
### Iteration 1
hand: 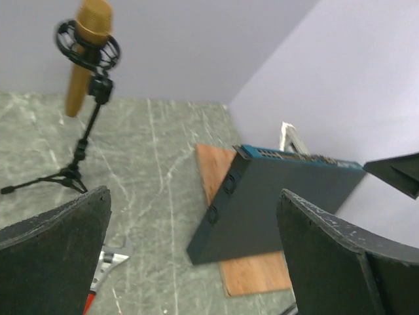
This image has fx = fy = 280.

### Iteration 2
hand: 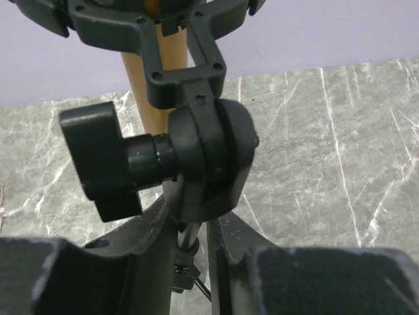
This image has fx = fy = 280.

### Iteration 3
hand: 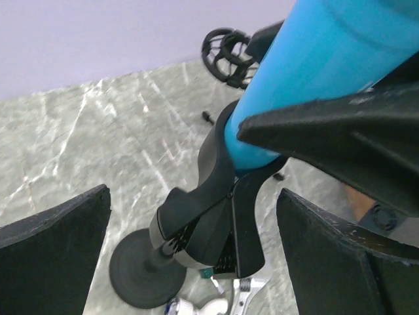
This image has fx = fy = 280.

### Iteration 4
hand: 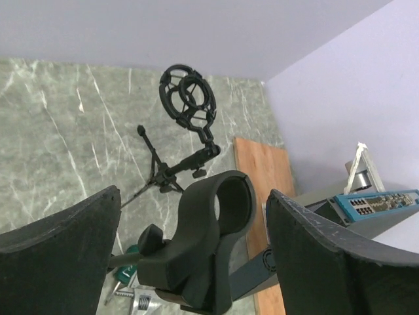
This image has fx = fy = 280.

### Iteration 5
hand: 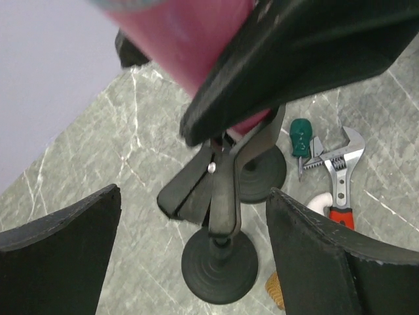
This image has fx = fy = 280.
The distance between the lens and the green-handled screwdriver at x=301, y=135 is 425 mm.
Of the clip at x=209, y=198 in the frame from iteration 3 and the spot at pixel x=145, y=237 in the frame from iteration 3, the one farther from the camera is the spot at pixel x=145, y=237 in the frame from iteration 3.
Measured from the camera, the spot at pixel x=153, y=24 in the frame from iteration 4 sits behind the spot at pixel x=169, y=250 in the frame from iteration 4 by 326 mm.
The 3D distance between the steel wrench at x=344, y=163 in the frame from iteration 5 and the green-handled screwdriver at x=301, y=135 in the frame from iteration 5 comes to 74 mm.
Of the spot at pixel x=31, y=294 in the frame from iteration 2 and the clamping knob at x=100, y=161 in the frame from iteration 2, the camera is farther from the clamping knob at x=100, y=161 in the frame from iteration 2.
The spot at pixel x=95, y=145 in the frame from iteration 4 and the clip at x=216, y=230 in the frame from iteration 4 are 377 mm apart.
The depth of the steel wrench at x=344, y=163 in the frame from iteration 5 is 415 mm.
